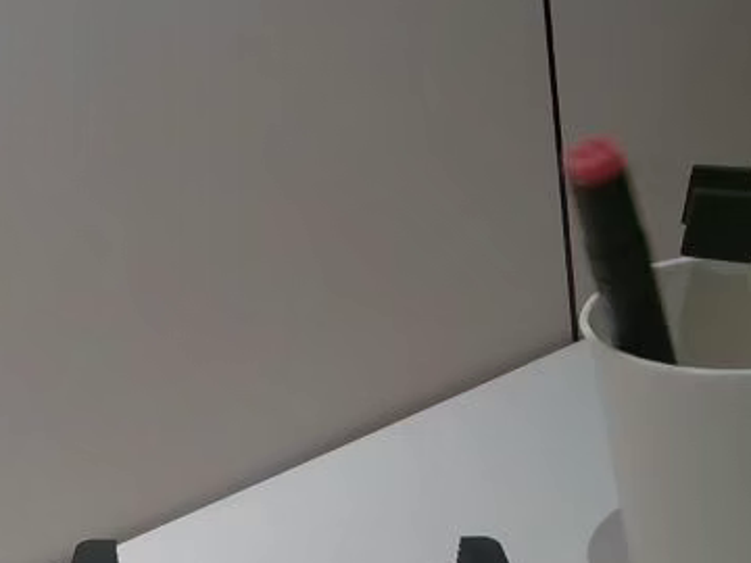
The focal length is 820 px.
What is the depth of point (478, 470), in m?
0.41
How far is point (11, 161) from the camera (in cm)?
35.0
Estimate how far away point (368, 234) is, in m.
0.43
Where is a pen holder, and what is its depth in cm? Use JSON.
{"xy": [735, 459], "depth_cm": 22.9}
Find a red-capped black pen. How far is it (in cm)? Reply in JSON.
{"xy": [618, 240], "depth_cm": 23.5}
